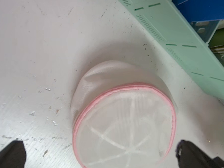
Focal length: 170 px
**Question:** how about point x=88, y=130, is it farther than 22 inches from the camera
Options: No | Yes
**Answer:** No

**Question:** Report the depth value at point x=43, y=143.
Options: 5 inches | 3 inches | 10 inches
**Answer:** 10 inches

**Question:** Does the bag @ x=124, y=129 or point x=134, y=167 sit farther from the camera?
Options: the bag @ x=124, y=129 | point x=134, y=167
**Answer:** point x=134, y=167

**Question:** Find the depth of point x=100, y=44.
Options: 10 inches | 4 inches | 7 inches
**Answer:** 10 inches

